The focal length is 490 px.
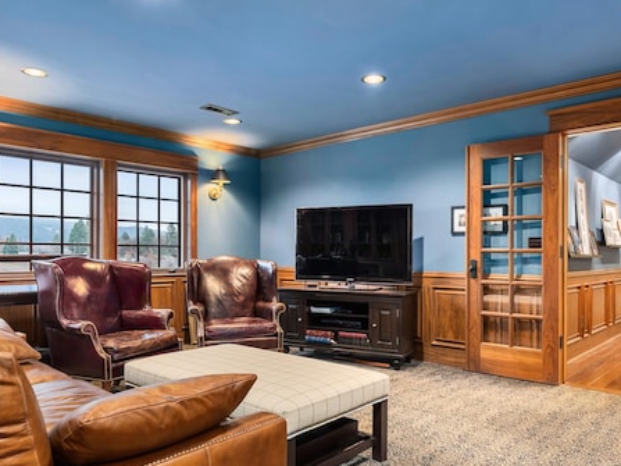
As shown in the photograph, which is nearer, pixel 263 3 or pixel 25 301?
pixel 263 3

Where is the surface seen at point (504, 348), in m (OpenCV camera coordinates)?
(1.65, 0.98, 4.14)

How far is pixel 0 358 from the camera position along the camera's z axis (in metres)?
0.97

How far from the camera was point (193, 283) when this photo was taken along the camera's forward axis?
179 inches

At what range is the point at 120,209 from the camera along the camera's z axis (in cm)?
530

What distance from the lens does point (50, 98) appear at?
14.1 ft

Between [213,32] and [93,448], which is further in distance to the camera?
[213,32]

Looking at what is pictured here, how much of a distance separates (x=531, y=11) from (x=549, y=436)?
94.7 inches

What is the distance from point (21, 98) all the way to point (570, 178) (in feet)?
18.0

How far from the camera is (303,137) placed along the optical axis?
5765mm

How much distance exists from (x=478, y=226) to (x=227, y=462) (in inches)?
141

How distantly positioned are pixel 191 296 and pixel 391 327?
1873 mm

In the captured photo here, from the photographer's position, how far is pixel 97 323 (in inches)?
152

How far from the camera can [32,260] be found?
4.15 metres

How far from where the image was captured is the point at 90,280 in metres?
3.91

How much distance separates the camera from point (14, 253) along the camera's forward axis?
452 cm

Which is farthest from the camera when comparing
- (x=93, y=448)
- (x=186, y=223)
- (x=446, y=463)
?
(x=186, y=223)

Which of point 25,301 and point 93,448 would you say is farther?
point 25,301

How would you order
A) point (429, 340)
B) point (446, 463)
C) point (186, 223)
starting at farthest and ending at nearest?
1. point (186, 223)
2. point (429, 340)
3. point (446, 463)

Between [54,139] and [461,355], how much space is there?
14.1 feet

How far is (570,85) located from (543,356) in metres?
2.16

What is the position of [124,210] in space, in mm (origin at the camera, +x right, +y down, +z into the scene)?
(-2036, -239, 5336)

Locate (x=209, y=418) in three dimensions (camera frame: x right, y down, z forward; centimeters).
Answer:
(-27, 49, 126)
